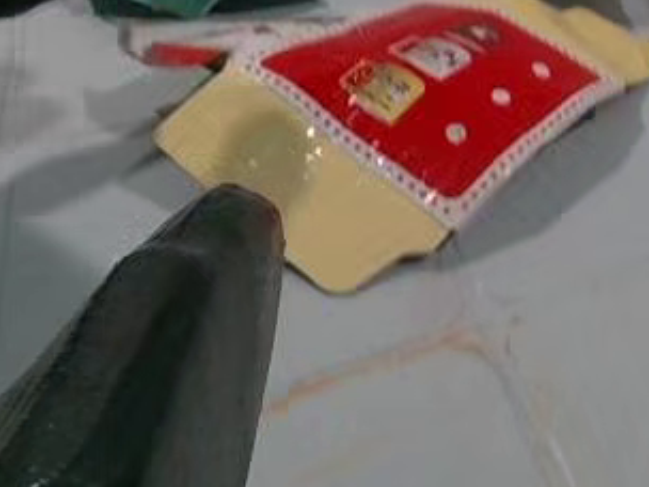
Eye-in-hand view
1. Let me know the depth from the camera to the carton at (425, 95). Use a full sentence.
Looking through the camera, the carton at (425, 95) is about 23.6 centimetres away.
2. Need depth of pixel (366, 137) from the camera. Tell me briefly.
The camera sees pixel (366, 137) at a depth of 22.9 centimetres.
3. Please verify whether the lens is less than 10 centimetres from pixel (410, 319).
no
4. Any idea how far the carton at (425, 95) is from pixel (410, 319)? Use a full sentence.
Measured in 3D, the distance from the carton at (425, 95) to pixel (410, 319) is 7.1 centimetres.
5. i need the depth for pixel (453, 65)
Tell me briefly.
Pixel (453, 65) sits 24.6 centimetres from the camera.
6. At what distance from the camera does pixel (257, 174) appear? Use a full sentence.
From the viewpoint of this photo, pixel (257, 174) is 22.3 centimetres away.
